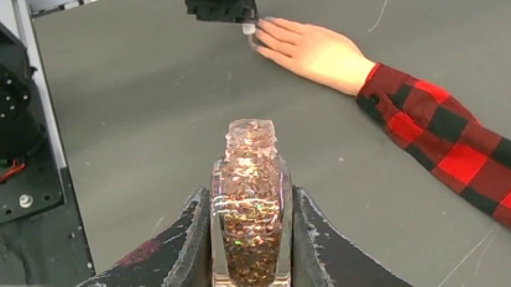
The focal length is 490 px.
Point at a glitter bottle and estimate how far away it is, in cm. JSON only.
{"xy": [251, 184], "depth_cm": 11.9}
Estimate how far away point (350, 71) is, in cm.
58.1
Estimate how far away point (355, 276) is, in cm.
8.6
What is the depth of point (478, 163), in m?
0.52
